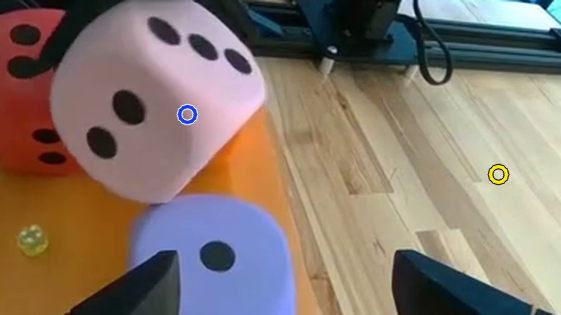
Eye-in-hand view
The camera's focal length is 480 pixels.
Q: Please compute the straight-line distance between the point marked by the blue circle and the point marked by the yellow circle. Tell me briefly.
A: My estimate is 373 mm.
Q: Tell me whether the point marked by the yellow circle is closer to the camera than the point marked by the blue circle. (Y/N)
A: N
